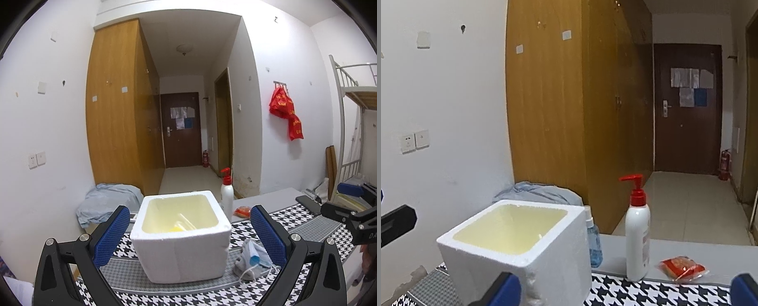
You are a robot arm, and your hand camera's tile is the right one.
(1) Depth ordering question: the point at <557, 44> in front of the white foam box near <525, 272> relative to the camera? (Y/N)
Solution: N
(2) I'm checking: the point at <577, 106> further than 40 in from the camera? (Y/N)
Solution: Y
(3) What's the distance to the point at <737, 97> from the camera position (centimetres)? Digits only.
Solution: 269.5
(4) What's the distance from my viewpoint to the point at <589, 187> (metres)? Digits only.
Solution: 1.623
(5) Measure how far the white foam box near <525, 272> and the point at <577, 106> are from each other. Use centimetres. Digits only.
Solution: 133.9
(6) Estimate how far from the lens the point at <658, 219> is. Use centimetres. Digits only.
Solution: 224.2
